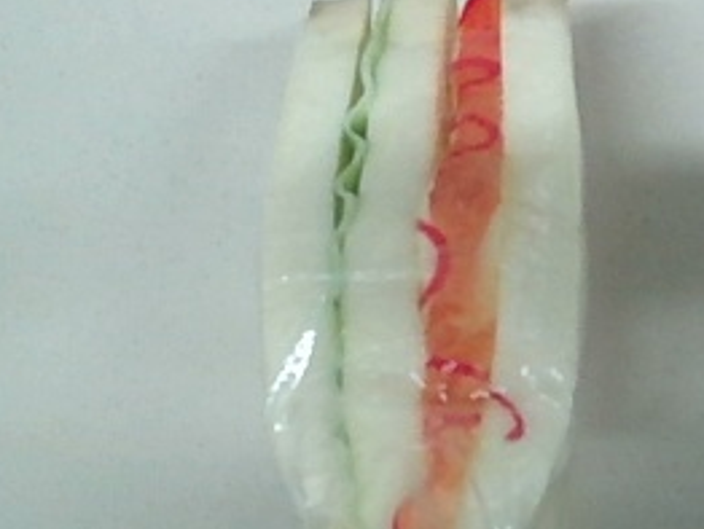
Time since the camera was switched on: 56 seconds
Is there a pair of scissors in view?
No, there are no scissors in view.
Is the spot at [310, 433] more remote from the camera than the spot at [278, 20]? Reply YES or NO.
NO
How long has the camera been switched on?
56 seconds
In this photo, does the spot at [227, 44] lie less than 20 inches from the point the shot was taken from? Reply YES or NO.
YES
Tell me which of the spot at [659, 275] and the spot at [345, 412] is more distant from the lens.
The spot at [659, 275] is further away.
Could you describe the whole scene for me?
A sandwich in clear, shiny wrapping rests on a plain pale grey surface, with its layers facing the camera. Between the thick white slices there is a thin, wavy green layer on the left and an orange-red layer on the right. Several curly red marks or strands show over the orange-red part.
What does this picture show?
It shows a close-up of a sandwich wrapped in clear plastic, with green and orange-red fillings between white slices.
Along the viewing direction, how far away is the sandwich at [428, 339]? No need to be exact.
It's 6 inches away.
